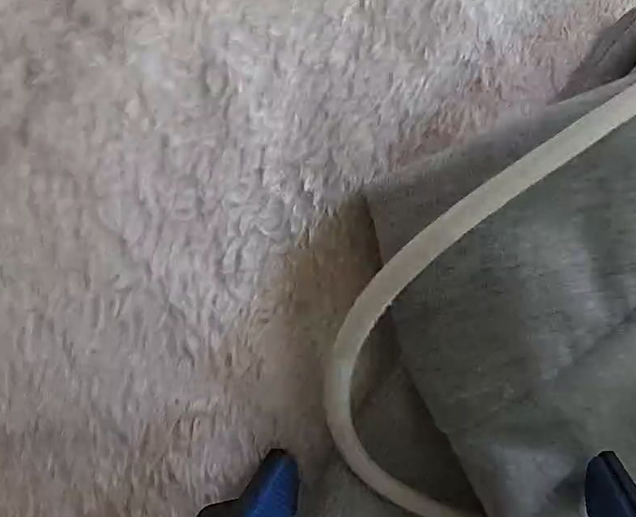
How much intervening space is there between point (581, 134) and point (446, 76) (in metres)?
0.04

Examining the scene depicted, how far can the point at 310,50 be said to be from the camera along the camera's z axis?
4.33 inches

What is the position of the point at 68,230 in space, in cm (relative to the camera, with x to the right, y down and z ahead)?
(-5.6, -0.8, 10.2)

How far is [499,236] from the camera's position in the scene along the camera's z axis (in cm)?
10.4

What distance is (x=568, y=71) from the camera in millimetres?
127

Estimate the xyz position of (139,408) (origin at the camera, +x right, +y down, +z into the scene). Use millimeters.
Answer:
(-44, 33, 110)

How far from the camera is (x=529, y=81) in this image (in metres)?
0.12

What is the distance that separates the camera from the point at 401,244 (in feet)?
0.36

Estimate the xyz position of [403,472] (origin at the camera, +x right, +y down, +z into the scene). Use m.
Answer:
(0.021, 0.055, 0.119)

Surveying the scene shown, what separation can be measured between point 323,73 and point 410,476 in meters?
0.10

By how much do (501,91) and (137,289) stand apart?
0.334 ft

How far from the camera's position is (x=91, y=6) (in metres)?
0.10

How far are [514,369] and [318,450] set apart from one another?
0.05 meters

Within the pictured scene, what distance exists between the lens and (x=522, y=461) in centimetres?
10.3

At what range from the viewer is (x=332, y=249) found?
11.8 centimetres

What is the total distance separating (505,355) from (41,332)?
0.351 ft

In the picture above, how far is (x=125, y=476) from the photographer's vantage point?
0.359 feet

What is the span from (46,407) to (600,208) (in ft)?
0.46
